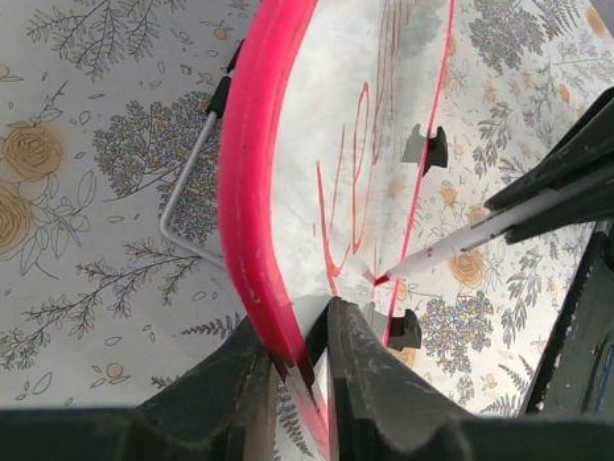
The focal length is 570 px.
does the camera sit more than 0.3 meters from pixel (608, 346)
Answer yes or no. Yes.
In terms of distance to the camera, which is greater: pixel (27, 213) or pixel (391, 341)? Pixel (391, 341).
So which is further, pixel (489, 280) or pixel (204, 345)? Pixel (489, 280).
